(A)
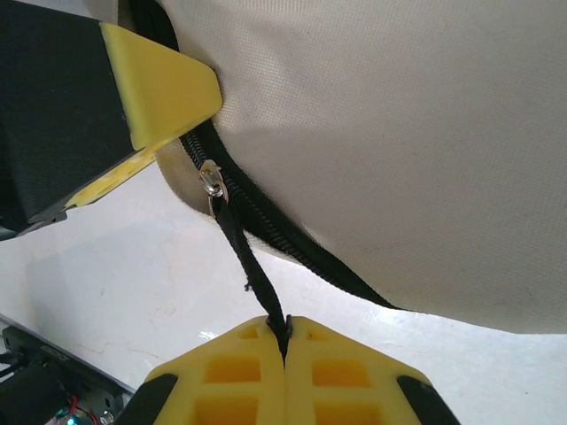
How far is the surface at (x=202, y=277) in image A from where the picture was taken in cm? 24.3
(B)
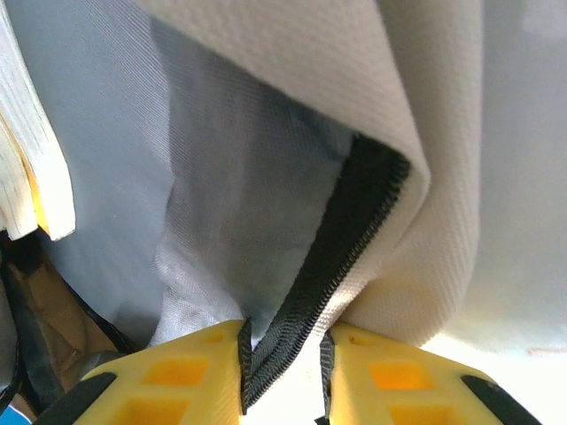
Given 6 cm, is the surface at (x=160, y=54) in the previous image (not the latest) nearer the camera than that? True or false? False.
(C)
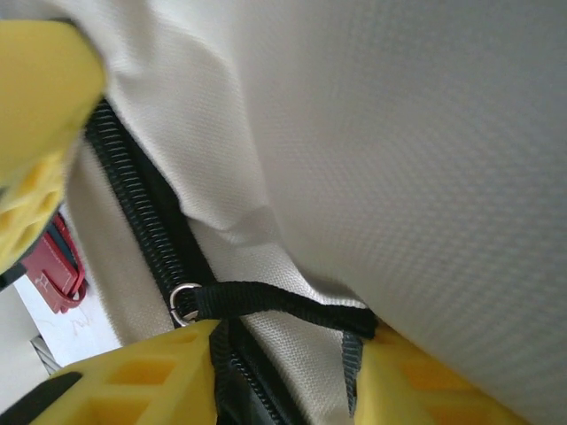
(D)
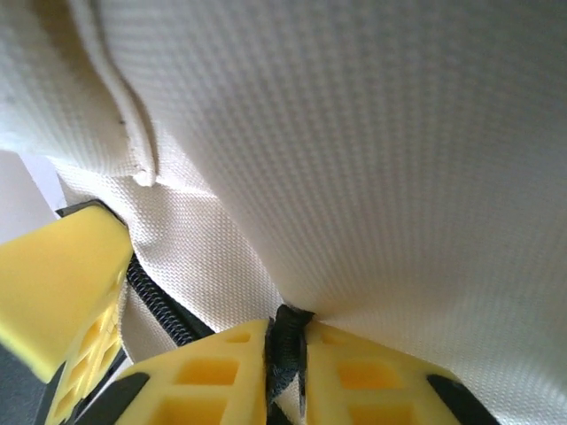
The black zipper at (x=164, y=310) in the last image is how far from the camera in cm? 9.4
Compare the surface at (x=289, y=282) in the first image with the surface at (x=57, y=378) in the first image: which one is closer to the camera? surface at (x=289, y=282) in the first image
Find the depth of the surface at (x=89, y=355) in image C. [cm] 36.8
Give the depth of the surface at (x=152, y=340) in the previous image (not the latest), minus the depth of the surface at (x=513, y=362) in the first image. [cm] -8.5
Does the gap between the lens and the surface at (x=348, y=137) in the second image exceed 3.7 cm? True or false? True.
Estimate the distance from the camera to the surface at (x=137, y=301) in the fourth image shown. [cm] 9.7
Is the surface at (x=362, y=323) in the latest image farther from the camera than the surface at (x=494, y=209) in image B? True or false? True.
